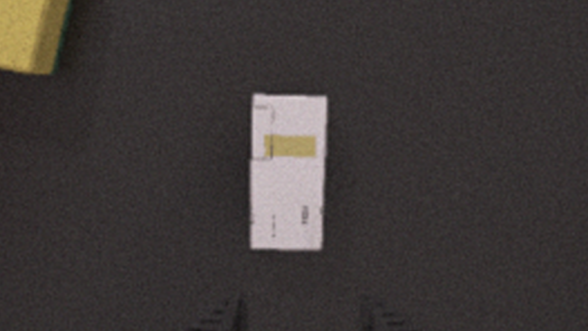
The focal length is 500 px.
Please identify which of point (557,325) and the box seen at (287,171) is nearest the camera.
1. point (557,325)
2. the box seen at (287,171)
2
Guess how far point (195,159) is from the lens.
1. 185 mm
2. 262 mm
2
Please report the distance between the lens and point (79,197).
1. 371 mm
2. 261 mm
2
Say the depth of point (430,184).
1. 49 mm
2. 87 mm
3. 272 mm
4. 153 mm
3
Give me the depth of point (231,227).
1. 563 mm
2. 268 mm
2
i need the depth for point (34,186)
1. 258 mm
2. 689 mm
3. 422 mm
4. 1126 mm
1
